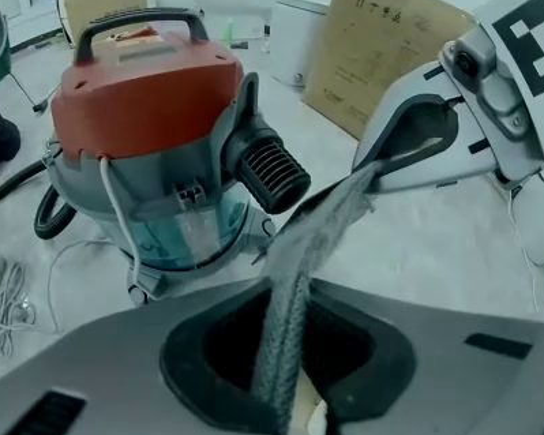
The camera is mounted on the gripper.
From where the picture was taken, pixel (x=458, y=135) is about 9.8 cm away.
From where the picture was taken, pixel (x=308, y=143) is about 79.3 cm away.
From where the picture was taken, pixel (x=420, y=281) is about 55.5 cm away.
